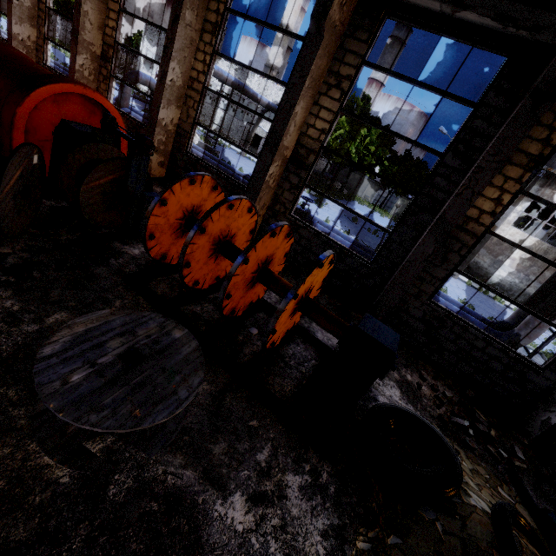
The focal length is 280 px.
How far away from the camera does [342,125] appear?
2795cm

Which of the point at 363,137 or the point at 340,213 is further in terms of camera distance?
the point at 363,137

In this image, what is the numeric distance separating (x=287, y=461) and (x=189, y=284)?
10.3ft

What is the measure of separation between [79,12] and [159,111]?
481 cm

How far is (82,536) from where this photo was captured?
7.49 feet

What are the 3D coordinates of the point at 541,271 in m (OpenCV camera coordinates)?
(22.17, -0.55, 23.38)

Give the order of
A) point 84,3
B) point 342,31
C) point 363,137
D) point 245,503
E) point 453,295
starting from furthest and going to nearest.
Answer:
point 363,137 > point 453,295 > point 84,3 > point 342,31 > point 245,503

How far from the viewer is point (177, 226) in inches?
206

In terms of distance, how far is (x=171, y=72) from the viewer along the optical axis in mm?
8398

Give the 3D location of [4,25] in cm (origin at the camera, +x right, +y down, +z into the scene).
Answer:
(-3477, -3211, 3538)

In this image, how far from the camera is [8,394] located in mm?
2850

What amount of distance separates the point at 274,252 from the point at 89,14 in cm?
1175

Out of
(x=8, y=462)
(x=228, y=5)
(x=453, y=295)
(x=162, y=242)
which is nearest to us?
(x=8, y=462)

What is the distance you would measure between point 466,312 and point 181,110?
1255cm

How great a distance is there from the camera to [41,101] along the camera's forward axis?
582 centimetres

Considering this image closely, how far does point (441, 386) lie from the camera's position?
266 inches

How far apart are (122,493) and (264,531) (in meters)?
1.45

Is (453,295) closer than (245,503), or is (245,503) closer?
(245,503)

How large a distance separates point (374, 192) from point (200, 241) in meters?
46.6

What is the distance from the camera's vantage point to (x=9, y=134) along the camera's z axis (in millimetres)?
5574

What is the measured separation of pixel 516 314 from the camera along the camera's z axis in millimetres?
9906

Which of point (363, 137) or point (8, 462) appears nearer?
point (8, 462)

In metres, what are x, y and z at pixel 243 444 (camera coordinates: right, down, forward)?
(-0.43, 2.10, 3.51)
